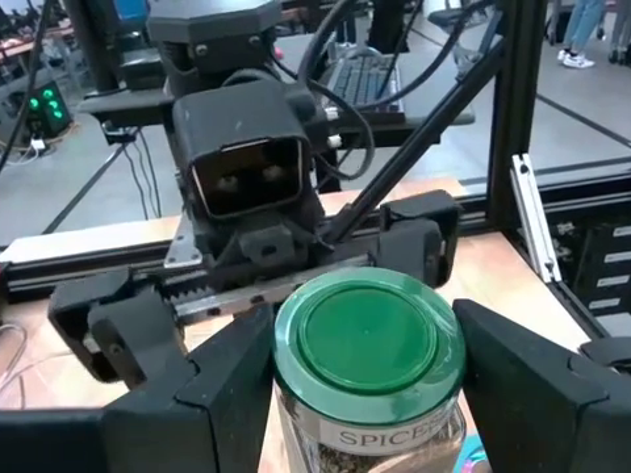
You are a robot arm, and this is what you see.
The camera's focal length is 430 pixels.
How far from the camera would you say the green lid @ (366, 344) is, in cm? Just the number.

8.8

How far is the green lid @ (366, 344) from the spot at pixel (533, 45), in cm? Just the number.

46.6

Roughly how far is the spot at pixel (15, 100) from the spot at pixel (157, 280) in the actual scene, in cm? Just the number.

484.0

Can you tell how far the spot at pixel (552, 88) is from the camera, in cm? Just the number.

348.8

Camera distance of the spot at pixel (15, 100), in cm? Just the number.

397.0

